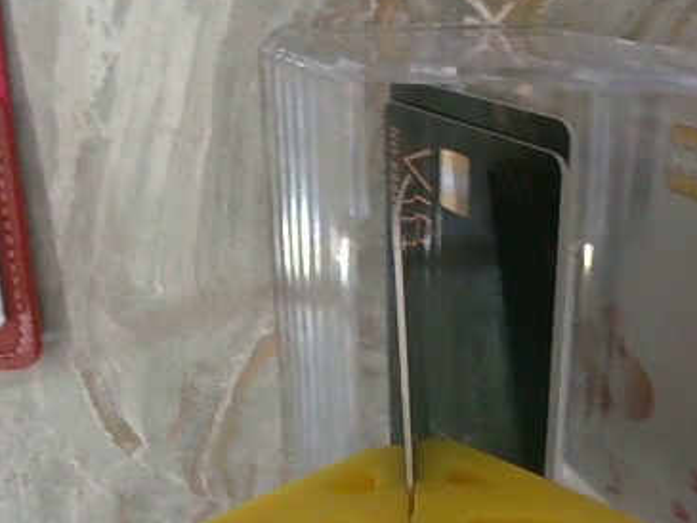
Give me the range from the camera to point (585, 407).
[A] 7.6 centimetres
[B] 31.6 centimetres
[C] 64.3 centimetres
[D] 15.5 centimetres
[D]
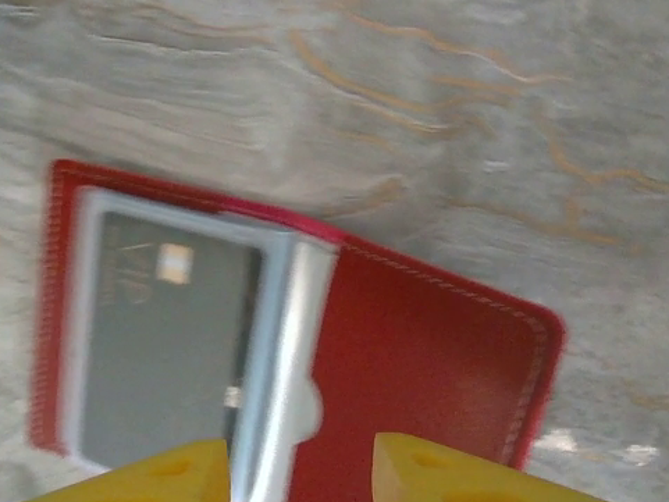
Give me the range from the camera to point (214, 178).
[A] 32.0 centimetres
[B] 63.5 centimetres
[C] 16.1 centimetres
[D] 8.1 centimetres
[C]
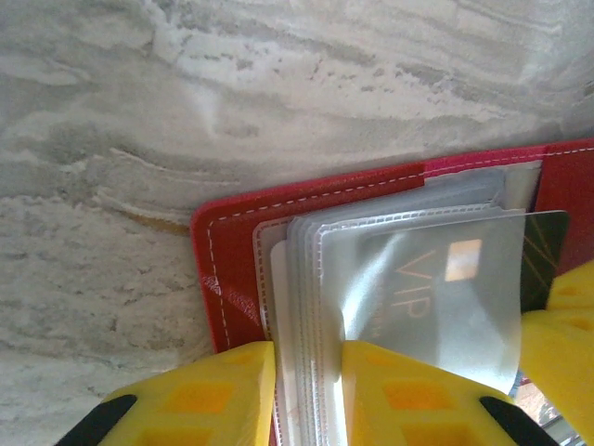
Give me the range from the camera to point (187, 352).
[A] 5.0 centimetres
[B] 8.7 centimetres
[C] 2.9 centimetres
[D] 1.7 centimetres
[B]
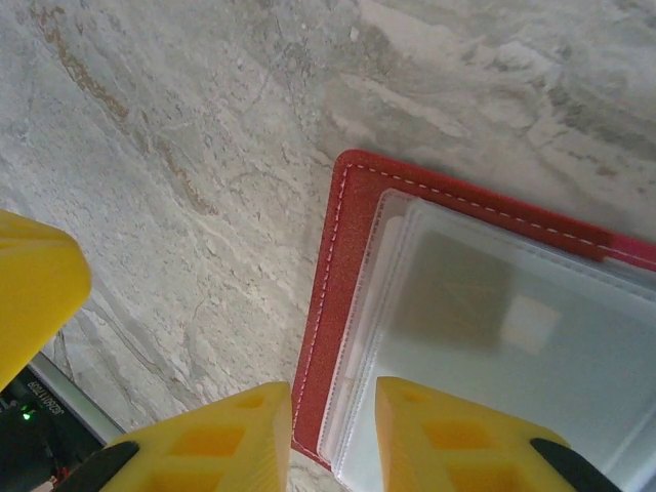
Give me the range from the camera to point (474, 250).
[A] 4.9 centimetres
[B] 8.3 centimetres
[B]
